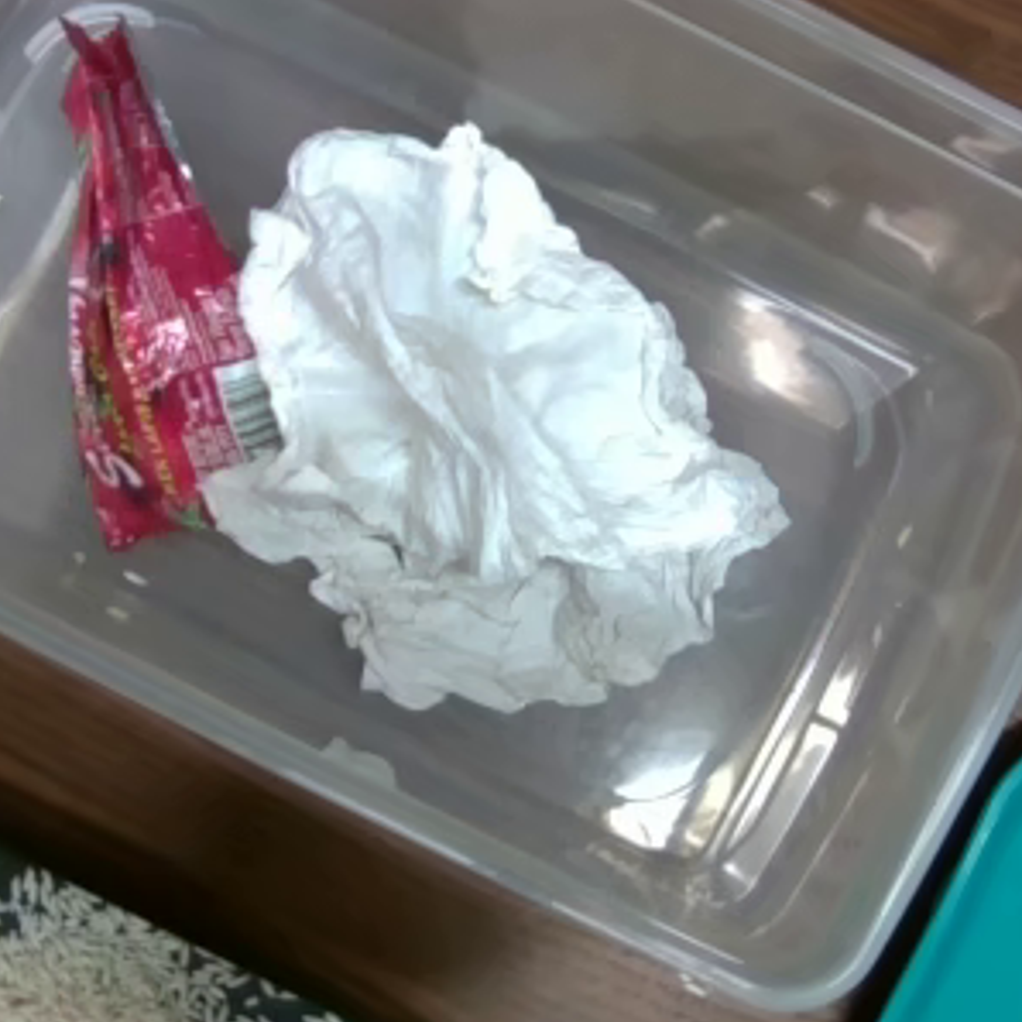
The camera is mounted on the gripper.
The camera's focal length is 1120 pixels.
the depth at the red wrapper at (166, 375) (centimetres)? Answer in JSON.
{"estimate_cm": 29.7}
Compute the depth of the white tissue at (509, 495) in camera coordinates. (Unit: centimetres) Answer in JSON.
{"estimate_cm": 28.8}
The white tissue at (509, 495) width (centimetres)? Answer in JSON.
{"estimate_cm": 11.5}
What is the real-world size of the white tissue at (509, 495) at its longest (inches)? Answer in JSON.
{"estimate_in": 6.4}
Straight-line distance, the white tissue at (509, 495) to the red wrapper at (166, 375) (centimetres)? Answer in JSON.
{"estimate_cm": 9.8}
